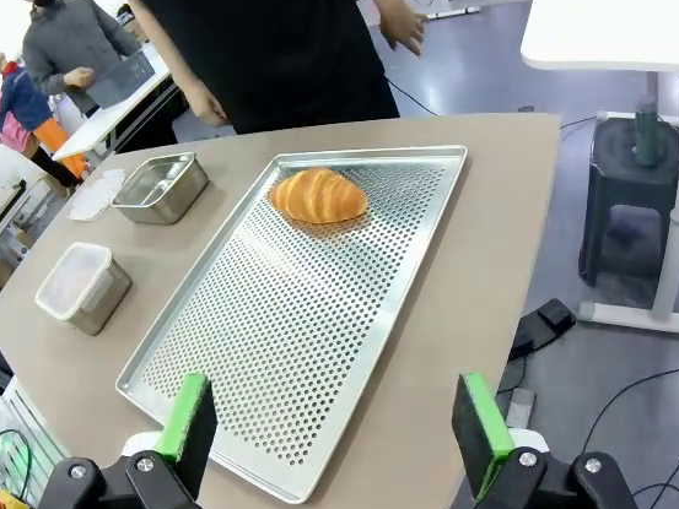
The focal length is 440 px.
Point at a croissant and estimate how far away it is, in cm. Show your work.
Location: (319, 196)
Opposite edges: (317, 168), (317, 223)
Size in the image = 223 - 168 = 55 px
True size ~ 6.6 cm
Distance from the camera = focal length * true size / size in the image = 440 * 6.6 / 55 = 52.8 cm
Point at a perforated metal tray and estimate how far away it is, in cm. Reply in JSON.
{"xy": [284, 310], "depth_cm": 45.5}
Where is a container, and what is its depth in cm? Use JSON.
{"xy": [90, 297], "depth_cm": 56.4}
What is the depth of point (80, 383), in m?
0.537
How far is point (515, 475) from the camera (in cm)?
8.5
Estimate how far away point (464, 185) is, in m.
0.459
